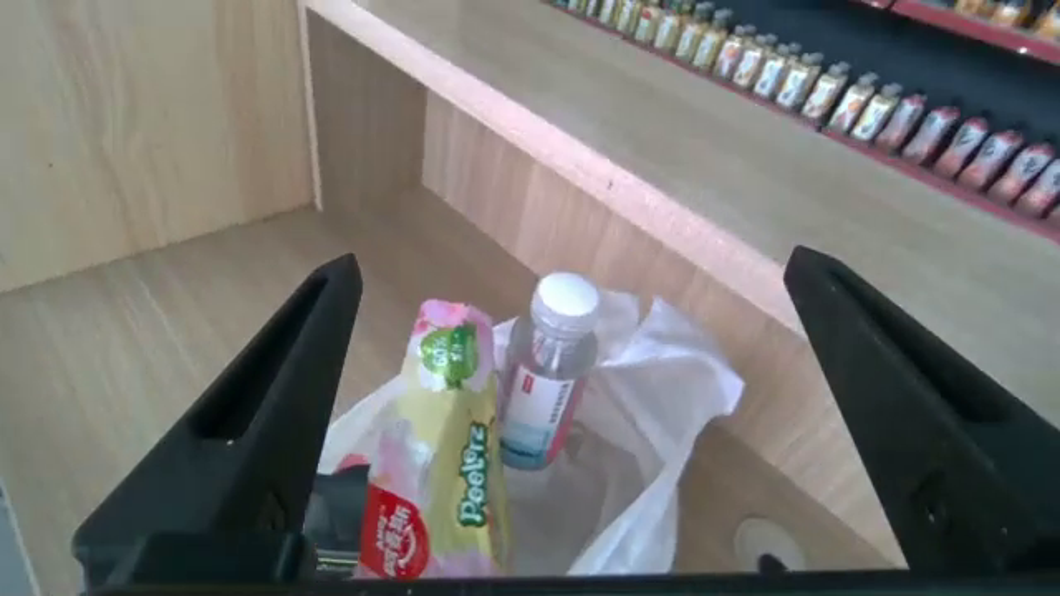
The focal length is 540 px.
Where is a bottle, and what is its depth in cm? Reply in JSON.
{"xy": [554, 338], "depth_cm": 31.5}
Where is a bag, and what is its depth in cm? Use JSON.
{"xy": [593, 505], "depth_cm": 40.4}
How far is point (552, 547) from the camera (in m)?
0.382
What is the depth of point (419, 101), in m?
0.644
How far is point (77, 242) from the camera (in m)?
0.501
